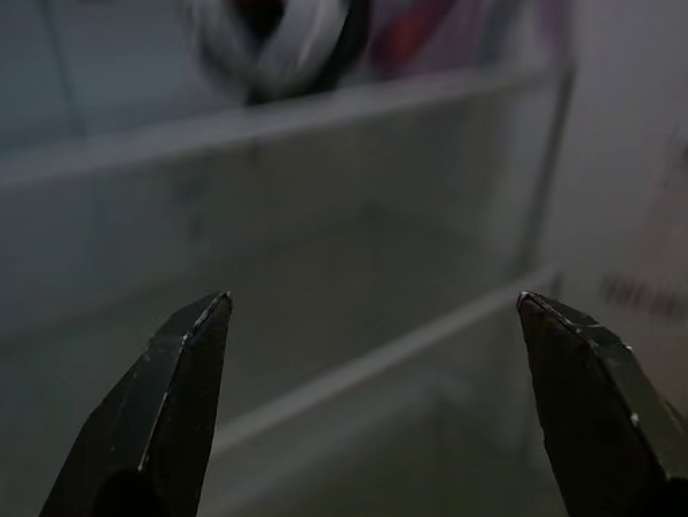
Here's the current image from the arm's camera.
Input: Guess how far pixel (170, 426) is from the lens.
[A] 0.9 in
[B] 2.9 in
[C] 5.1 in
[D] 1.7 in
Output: B
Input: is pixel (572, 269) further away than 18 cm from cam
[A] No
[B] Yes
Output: B
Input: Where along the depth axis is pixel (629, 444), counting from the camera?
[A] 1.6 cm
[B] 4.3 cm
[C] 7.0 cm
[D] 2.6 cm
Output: C
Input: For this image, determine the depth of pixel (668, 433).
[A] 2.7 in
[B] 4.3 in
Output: A
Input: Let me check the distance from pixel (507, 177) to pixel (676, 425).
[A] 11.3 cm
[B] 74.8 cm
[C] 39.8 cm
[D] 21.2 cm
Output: C
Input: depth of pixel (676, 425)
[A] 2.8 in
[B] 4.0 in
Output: A
